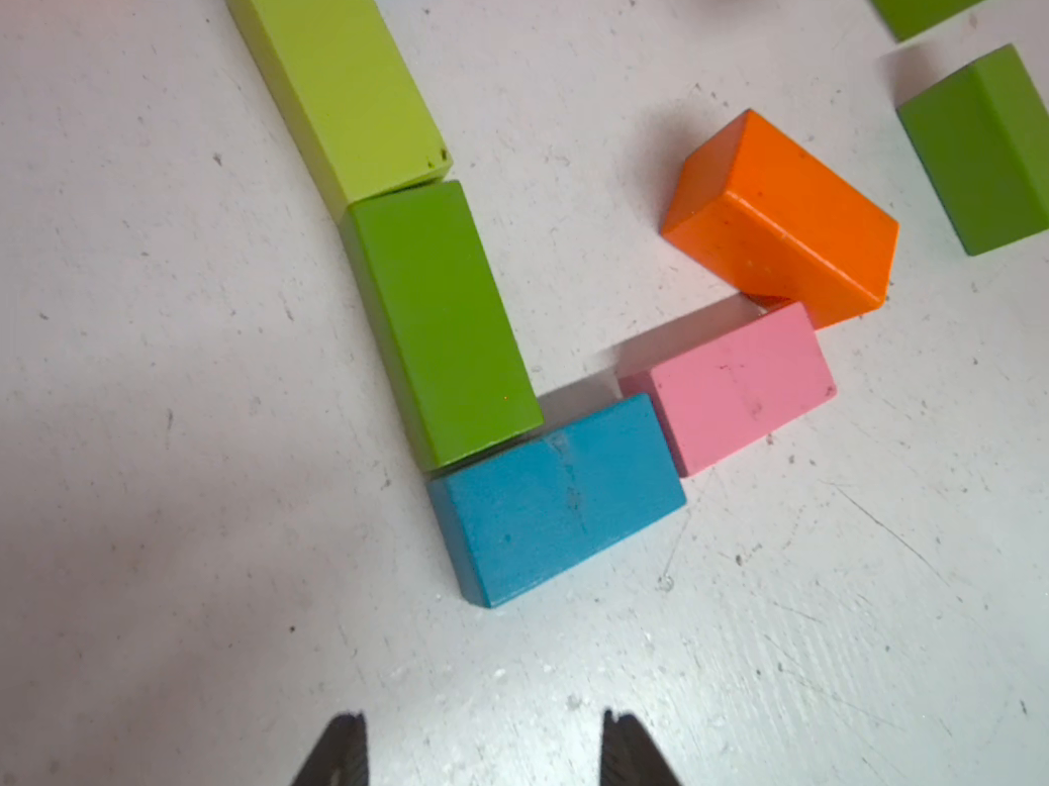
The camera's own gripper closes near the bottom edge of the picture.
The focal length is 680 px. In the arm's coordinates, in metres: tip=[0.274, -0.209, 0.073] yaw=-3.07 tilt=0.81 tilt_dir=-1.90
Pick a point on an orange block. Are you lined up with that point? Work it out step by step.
Orange block: at (768, 218)
Where the gripper would land if lowered straight down: (375, 685)
Error right in the image ≈ 0.095 m
Error up in the image ≈ 0.107 m
Image right, in the arm's axes = (cos(yaw), sin(yaw)) = (cos(-3.07), sin(-3.07)) = (-0.997, -0.072)
Image up, in the arm's axes = (-sin(yaw), cos(yaw)) = (0.072, -0.997)
Move = error right × image right + error up × image up = 0.095 × (-0.997, -0.072) + 0.107 × (0.072, -0.997) = (-0.087, -0.114) m
Goal = tip + move = (0.274, -0.209) + (-0.087, -0.114) = (0.187, -0.323) m
Length of the move = √((-0.087)² + (-0.114)²) = 0.143 m
Lined up (within 0.02 m)? 0.143 ≥ 0.02, so no
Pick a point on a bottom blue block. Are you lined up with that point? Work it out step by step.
Bottom blue block: at (579, 488)
Where the gripper would land if lowered straight down: (375, 685)
Error right in the image ≈ 0.044 m
Error up in the image ≈ 0.040 m
Image right, in the arm's axes = (cos(yaw), sin(yaw)) = (cos(-3.07), sin(-3.07)) = (-0.997, -0.072)
Image up, in the arm's axes = (-sin(yaw), cos(yaw)) = (0.072, -0.997)
Move = error right × image right + error up × image up = 0.044 × (-0.997, -0.072) + 0.040 × (0.072, -0.997) = (-0.041, -0.043) m
Goal = tip + move = (0.274, -0.209) + (-0.041, -0.043) = (0.233, -0.252) m
Length of the move = √((-0.041)² + (-0.043)²) = 0.059 m
Lined up (within 0.02 m)? 0.059 ≥ 0.02, so no
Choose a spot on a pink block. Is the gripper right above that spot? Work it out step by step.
Pink block: at (754, 378)
Where the gripper would land if lowered straight down: (375, 685)
Error right in the image ≈ 0.098 m
Error up in the image ≈ 0.069 m
Image right, in the arm's axes = (cos(yaw), sin(yaw)) = (cos(-3.07), sin(-3.07)) = (-0.997, -0.072)
Image up, in the arm's axes = (-sin(yaw), cos(yaw)) = (0.072, -0.997)
Move = error right × image right + error up × image up = 0.098 × (-0.997, -0.072) + 0.069 × (0.072, -0.997) = (-0.093, -0.076) m
Goal = tip + move = (0.274, -0.209) + (-0.093, -0.076) = (0.181, -0.285) m
Length of the move = √((-0.093)² + (-0.076)²) = 0.120 m
Lined up (within 0.02 m)? 0.120 ≥ 0.02, so no
